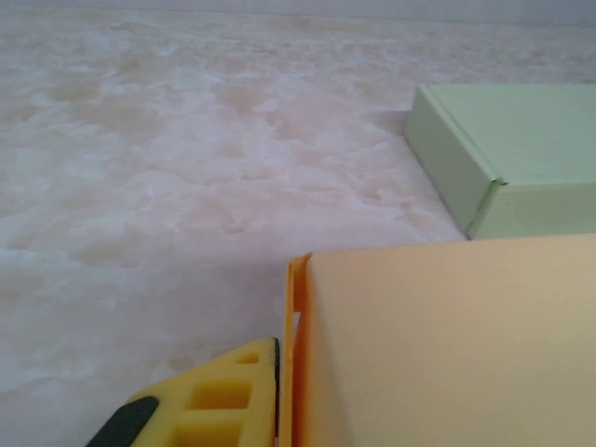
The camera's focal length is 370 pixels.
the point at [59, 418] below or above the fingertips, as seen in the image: below
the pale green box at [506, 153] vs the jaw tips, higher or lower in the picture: higher
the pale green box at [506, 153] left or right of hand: right
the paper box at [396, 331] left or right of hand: right
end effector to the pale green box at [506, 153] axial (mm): 125
